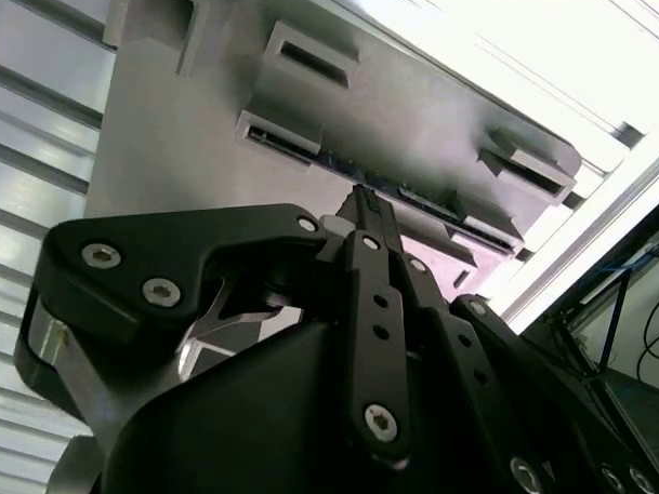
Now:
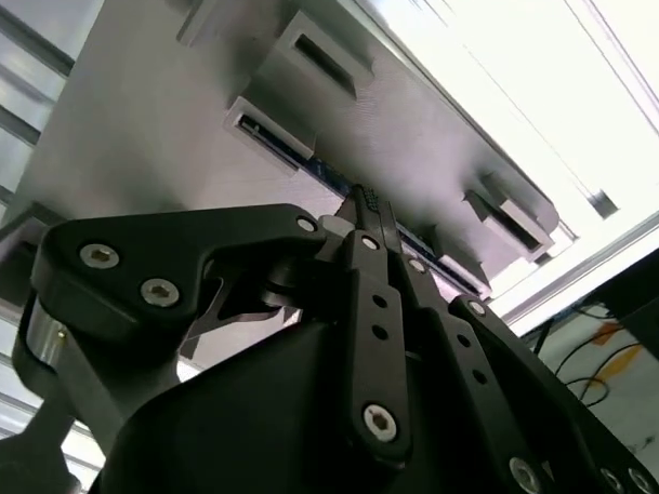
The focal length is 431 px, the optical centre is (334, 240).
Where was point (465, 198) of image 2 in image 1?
[479, 157]
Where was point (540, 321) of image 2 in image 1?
[589, 266]
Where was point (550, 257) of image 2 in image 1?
[583, 199]
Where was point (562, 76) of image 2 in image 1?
[549, 16]
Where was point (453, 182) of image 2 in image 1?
[465, 144]
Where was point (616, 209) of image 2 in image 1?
[642, 135]
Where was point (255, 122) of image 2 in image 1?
[262, 130]
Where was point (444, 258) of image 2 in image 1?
[469, 220]
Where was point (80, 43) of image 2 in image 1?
[104, 98]
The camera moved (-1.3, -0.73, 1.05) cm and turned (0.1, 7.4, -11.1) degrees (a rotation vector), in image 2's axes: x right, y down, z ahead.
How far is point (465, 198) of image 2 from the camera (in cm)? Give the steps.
In image 1: (479, 157)
Lens distortion: small
Without the rotation = (479, 157) rotated by (-0.1, -7.4, 11.1) degrees = (432, 184)
Parallax in x = 432 - 465 = -33 px
Pixels from centre = 432 - 334 = 98 px
Depth = (focal length * move right - pixels from centre * move ahead) / parallax = (431 * (-1.3) - 98 * 1.05) / (-33) = (-560.3 - 102.9) / (-33) = -663.2 / (-33) = 20.1 cm
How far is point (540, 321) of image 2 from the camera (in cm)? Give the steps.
In image 1: (589, 266)
Lens distortion: small
Without the rotation = (589, 266) rotated by (-0.1, -7.4, 11.1) degrees = (510, 306)
Parallax in x = 510 - 540 = -30 px
Pixels from centre = 510 - 334 = 176 px
Depth = (focal length * move right - pixels from centre * move ahead) / parallax = (431 * (-1.3) - 176 * 1.05) / (-30) = (-560.3 - 184.8) / (-30) = -745.1 / (-30) = 24.8 cm
